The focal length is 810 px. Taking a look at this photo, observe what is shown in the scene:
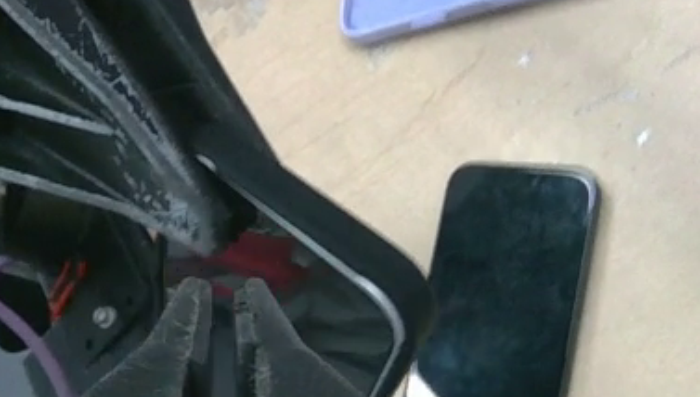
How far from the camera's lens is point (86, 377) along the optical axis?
486 mm

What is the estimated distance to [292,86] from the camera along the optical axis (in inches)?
19.02

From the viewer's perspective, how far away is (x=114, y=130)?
7.01 inches

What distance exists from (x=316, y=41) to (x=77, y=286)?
222 millimetres

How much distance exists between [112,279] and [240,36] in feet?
0.580

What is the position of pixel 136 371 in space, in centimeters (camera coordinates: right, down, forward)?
(-2.6, 2.1, 9.4)

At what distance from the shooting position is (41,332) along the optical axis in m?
0.523

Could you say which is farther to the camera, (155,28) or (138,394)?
(155,28)

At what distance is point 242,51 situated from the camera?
0.514m

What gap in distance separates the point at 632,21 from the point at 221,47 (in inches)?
9.90

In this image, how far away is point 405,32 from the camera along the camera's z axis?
0.446m

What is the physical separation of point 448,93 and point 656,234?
0.125 meters

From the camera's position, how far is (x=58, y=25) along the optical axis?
0.165m

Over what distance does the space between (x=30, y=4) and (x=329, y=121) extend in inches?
11.93

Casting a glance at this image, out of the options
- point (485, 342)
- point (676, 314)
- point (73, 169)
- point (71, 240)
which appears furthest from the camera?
point (71, 240)

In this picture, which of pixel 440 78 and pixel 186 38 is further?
pixel 440 78

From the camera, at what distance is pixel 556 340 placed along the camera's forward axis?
0.353 metres

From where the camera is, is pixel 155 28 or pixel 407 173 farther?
pixel 407 173

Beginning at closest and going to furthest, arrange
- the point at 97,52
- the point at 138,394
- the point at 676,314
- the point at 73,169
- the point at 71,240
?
1. the point at 138,394
2. the point at 97,52
3. the point at 73,169
4. the point at 676,314
5. the point at 71,240

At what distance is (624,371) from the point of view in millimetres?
344

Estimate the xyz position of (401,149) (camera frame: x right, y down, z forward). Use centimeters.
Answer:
(2.5, -2.6, 43.0)

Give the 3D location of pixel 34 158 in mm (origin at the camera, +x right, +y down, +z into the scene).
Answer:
(-82, -10, 200)
